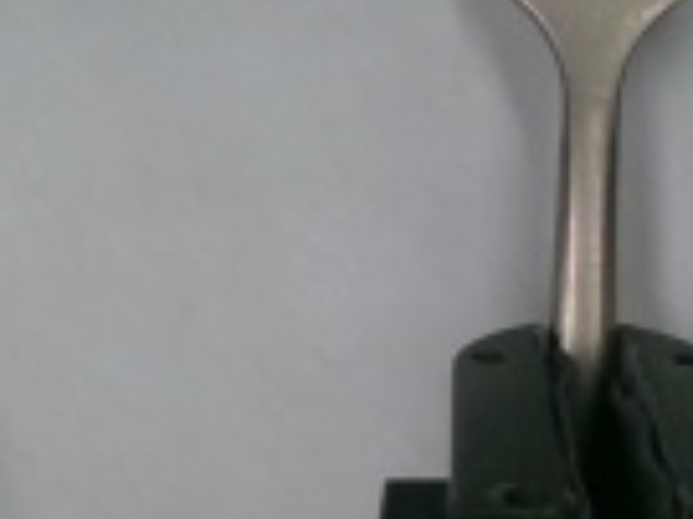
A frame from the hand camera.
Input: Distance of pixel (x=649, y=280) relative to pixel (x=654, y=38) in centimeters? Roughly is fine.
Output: Approx. 2 cm.
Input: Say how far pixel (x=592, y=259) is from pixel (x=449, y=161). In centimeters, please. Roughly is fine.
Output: Approx. 2 cm.
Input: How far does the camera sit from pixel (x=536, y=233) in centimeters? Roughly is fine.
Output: Approx. 11 cm.
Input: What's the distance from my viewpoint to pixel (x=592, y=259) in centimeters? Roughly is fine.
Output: Approx. 10 cm.
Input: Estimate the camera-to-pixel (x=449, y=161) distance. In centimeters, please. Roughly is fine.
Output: Approx. 11 cm.
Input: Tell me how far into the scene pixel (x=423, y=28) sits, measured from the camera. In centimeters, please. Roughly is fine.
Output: Approx. 12 cm.
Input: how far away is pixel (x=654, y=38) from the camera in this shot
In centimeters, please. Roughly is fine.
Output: Approx. 10 cm.
